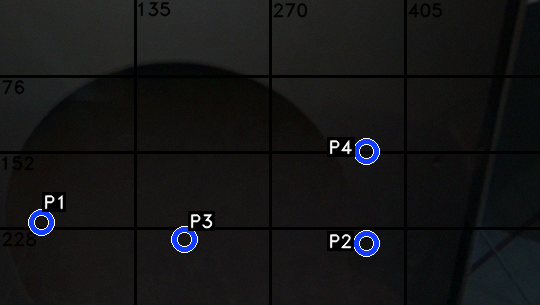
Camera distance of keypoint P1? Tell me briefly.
The distance from the camera to keypoint P1 is 73 mm.
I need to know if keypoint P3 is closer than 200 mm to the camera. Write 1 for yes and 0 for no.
1
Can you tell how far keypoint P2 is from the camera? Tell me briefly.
In this image, the depth of keypoint P2 is roughly 79 mm.
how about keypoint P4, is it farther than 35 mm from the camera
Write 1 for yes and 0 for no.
1
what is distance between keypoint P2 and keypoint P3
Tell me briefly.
Measured point to point, keypoint P2 and keypoint P3 are 25 mm apart.
